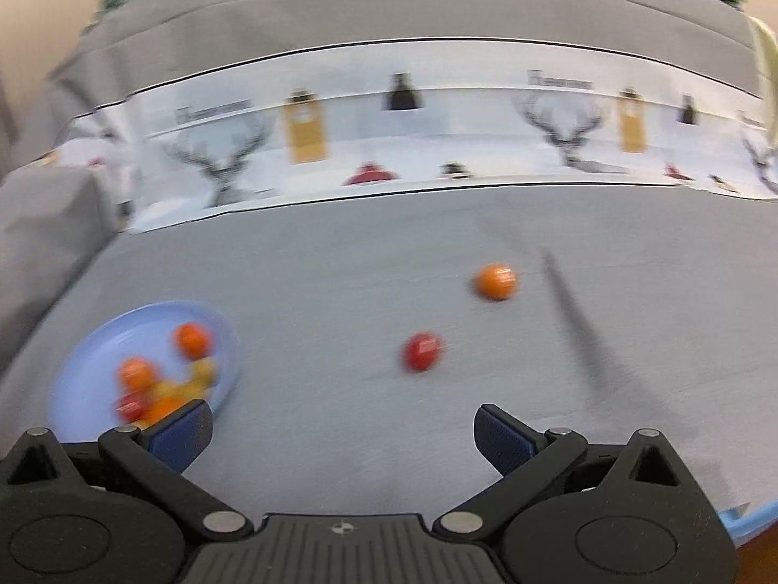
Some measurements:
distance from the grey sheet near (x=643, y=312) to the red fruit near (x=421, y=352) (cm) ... 24.9
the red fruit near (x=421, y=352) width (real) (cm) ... 3.4
